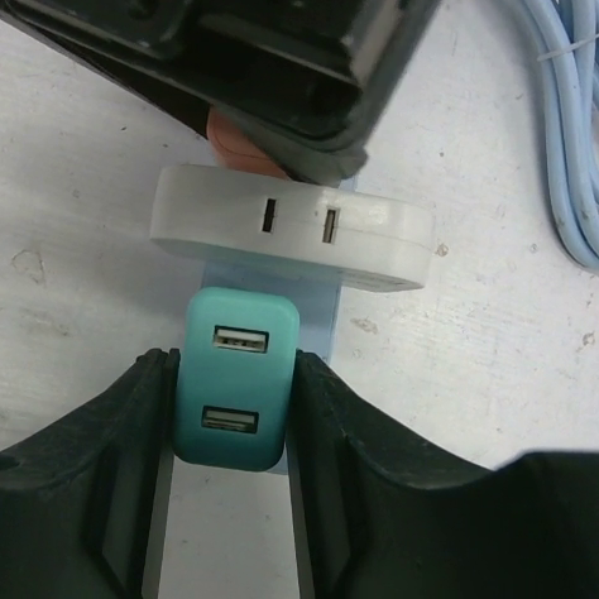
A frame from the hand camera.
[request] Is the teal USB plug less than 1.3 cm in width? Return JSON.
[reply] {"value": false}
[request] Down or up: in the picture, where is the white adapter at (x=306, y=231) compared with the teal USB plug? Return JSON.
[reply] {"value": "up"}
